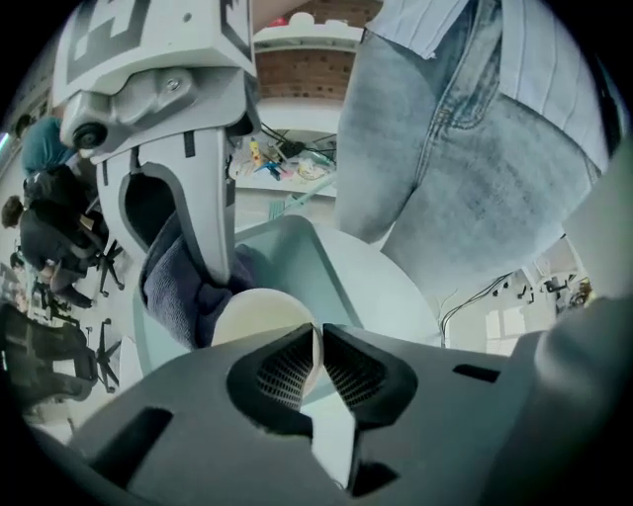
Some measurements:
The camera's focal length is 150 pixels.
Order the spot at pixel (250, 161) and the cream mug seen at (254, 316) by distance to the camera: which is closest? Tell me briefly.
Should be the cream mug seen at (254, 316).

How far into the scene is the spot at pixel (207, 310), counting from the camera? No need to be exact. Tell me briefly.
That's 7 centimeters.

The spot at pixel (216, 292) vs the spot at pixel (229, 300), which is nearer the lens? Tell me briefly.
Going with the spot at pixel (216, 292).

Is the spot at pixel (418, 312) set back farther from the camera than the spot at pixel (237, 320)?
yep

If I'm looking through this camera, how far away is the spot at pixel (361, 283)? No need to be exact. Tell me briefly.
Looks like 19 centimeters.

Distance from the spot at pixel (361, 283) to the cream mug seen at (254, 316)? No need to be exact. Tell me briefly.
Around 14 centimeters, point to point.

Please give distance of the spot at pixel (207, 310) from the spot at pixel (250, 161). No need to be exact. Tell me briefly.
Roughly 129 centimeters in a straight line.

